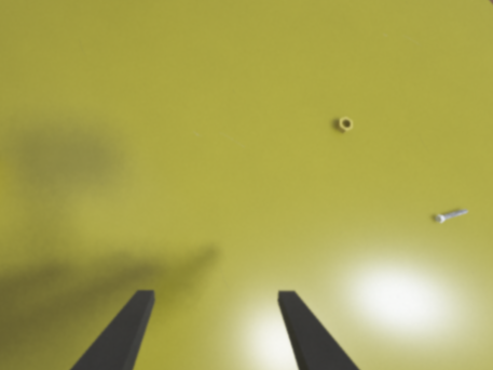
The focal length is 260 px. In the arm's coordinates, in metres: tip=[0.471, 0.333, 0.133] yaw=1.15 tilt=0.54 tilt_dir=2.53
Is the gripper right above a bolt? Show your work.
Bolt: at (449, 215)
Spot straight below the gripper: (206, 283)
Error right in the image: about 0.170 m
Error up in the image: about 0.044 m
Image right, in the arm's axes = (cos(yaw), sin(yaw)) = (cos(1.15), sin(1.15)) = (0.408, 0.913)
Image up, in the arm's axes = (-sin(yaw), cos(yaw)) = (-0.913, 0.408)
Move = error right * image right + error up * image up = 0.170 * (0.408, 0.913) + 0.044 * (-0.913, 0.408) = (0.029, 0.173) m
New position = tip + move = (0.471, 0.333) + (0.029, 0.173) = (0.500, 0.506) m
Distance to move = sqrt(0.029^2 + 0.173^2) = 0.175 m
Lined up (within 0.02 m)? 0.175 >= 0.02, so no
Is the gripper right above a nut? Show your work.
Nut: at (347, 123)
Spot straight below the gripper: (206, 283)
Error right in the image: about 0.101 m
Error up in the image: about 0.111 m
Image right, in the arm's axes = (cos(yaw), sin(yaw)) = (cos(1.15), sin(1.15)) = (0.408, 0.913)
Image up, in the arm's axes = (-sin(yaw), cos(yaw)) = (-0.913, 0.408)
Move = error right * image right + error up * image up = 0.101 * (0.408, 0.913) + 0.111 * (-0.913, 0.408) = (-0.060, 0.138) m
New position = tip + move = (0.471, 0.333) + (-0.060, 0.138) = (0.411, 0.471) m
Distance to move = sqrt((-0.060)^2 + 0.138^2) = 0.150 m
Lined up (within 0.02 m)? 0.150 >= 0.02, so no
